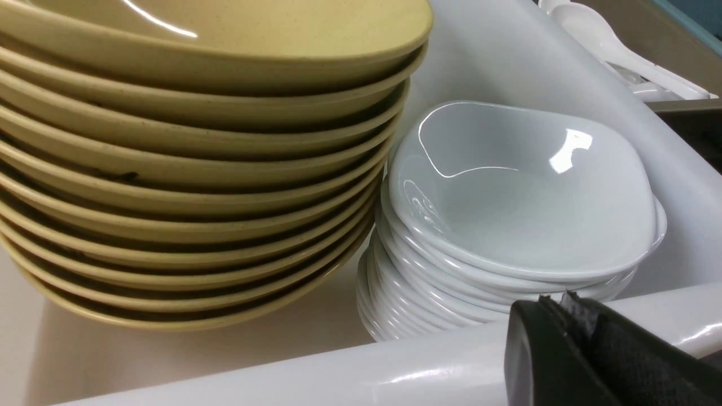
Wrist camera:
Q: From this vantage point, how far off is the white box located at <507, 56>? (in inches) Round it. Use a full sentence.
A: The white box located at <507, 56> is at a depth of 16 in.
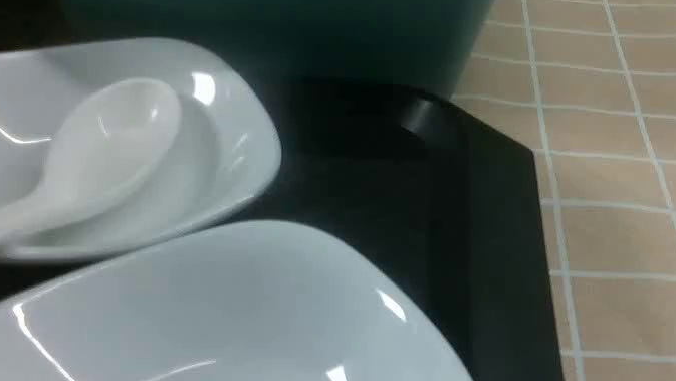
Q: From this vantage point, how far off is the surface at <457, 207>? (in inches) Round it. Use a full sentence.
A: The surface at <457, 207> is at a depth of 13 in.
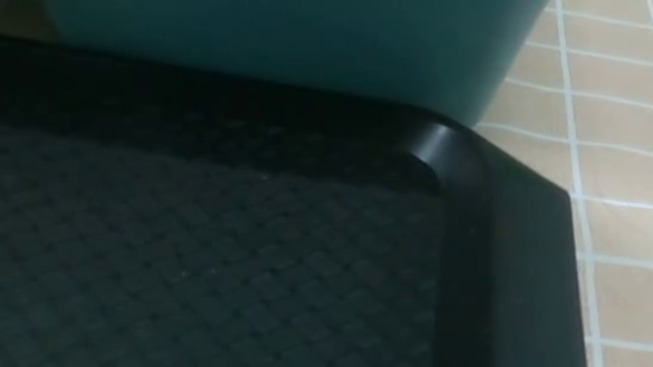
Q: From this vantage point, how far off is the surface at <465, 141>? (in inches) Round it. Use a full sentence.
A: The surface at <465, 141> is at a depth of 14 in.
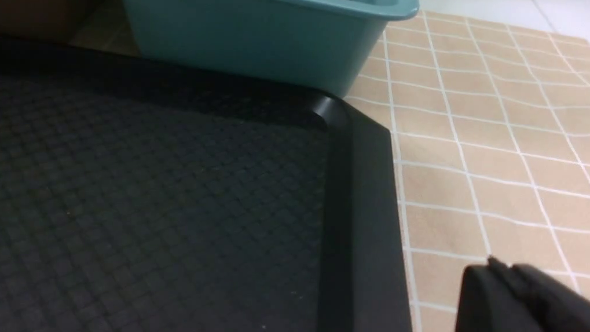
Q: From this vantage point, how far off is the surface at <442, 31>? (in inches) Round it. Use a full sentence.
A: The surface at <442, 31> is at a depth of 21 in.
